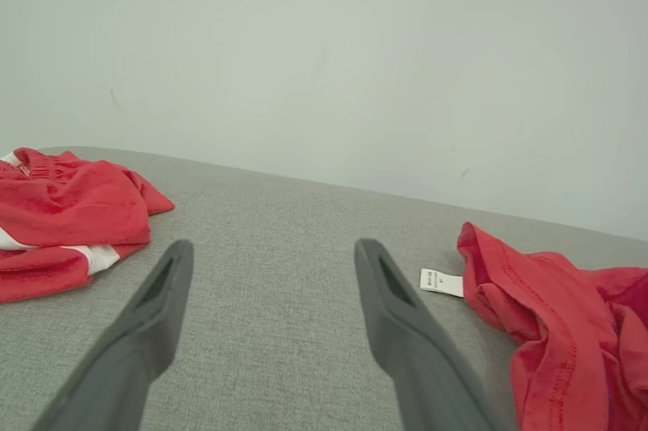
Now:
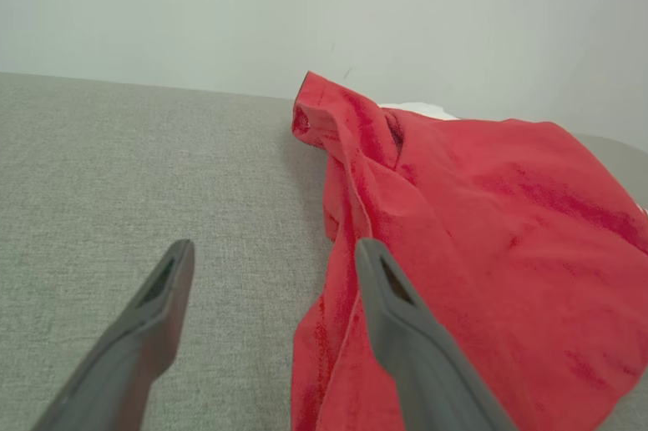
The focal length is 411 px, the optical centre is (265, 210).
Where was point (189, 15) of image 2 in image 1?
[328, 116]
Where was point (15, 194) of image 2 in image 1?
[203, 270]
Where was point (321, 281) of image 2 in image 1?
hidden
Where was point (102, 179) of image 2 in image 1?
[266, 265]
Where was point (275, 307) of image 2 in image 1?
hidden
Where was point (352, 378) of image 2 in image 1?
out of view
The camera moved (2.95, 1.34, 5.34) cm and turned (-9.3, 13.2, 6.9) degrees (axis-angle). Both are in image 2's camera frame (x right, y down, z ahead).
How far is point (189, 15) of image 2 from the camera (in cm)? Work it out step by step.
In image 1: (328, 116)
Lens distortion: small
Without the rotation = (328, 116) rotated by (9.3, -13.2, -6.9) degrees = (217, 42)
Disparity in x = 217 - 189 = 28 px
Pixels from centre = 217 - 265 = -48 px
Depth = (focal length * move right - pixels from centre * move ahead) / disparity = (411 * 2.95 - (-48) * 5.34) / 28 = (1212.45 - (-256.32)) / 28 = 1468.77 / 28 = 52.5 cm
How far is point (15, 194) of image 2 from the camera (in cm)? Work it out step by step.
In image 1: (203, 270)
Lens distortion: small
Without the rotation = (203, 270) rotated by (9.3, -13.2, -6.9) degrees = (106, 218)
Disparity in x = 106 - 15 = 91 px
Pixels from centre = 106 - 265 = -159 px
Depth = (focal length * move right - pixels from centre * move ahead) / disparity = (411 * 2.95 - (-159) * 5.34) / 91 = (1212.45 - (-849.06)) / 91 = 2061.51 / 91 = 22.7 cm
